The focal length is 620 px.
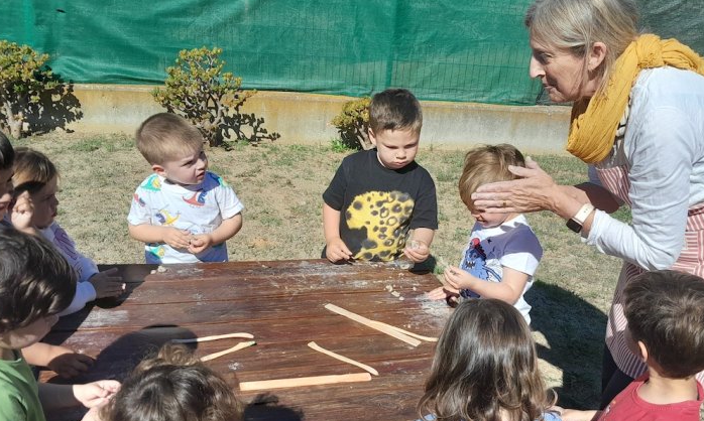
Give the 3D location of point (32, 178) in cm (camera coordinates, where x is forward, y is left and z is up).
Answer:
(259, 135, 14)

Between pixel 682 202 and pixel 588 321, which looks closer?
pixel 682 202

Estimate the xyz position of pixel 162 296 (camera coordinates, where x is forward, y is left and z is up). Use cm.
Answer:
(284, 88, -40)

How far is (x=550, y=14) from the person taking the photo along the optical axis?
2245 millimetres

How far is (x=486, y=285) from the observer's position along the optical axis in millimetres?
2832

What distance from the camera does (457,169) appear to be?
27.6 ft

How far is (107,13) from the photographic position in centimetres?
800

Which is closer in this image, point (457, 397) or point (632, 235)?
point (457, 397)

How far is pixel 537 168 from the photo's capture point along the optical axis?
8.21ft

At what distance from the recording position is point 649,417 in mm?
2000

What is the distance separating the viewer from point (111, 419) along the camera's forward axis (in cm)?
147

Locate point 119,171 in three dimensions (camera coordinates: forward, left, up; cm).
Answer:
(714, 270, 45)

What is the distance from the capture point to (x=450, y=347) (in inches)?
67.0

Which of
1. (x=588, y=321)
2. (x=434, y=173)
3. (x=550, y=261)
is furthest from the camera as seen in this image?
(x=434, y=173)

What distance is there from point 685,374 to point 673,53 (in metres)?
1.09

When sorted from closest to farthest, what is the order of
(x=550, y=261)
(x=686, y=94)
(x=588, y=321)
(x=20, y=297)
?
(x=20, y=297)
(x=686, y=94)
(x=588, y=321)
(x=550, y=261)

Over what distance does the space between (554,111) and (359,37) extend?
3.19m

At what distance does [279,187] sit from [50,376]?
204 inches

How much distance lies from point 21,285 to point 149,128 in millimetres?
1876

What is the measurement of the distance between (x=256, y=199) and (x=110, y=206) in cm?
153

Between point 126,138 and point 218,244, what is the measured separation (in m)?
5.22

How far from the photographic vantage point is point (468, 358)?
1.66 m
